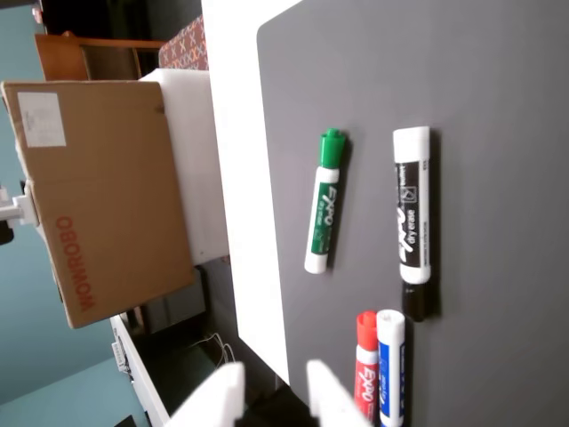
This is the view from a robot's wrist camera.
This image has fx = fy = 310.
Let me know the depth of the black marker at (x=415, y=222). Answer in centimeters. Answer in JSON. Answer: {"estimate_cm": 18.3}
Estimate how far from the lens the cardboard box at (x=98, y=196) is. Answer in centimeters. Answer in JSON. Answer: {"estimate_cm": 55.6}
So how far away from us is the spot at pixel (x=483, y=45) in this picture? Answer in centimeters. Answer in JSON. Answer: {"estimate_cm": 14.8}
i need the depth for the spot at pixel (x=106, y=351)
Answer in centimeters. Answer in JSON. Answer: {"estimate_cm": 321.3}
